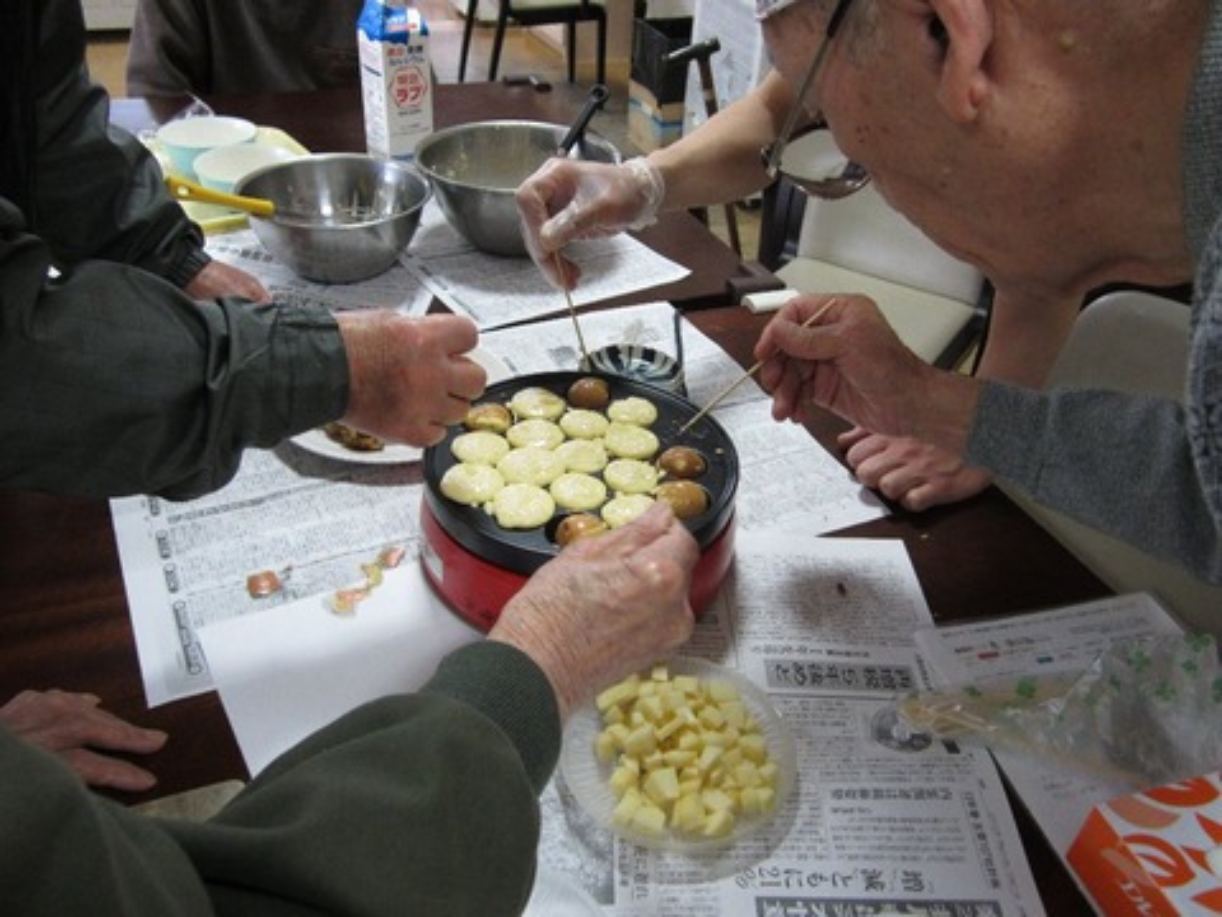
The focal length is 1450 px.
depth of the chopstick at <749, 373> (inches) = 45.6
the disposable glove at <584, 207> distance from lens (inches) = 52.1
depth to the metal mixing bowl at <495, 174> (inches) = 60.9
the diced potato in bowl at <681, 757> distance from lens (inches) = 36.9
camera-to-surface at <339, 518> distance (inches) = 43.6
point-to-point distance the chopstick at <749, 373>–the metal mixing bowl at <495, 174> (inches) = 20.2
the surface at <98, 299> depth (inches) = 37.9
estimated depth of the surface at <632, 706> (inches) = 38.4
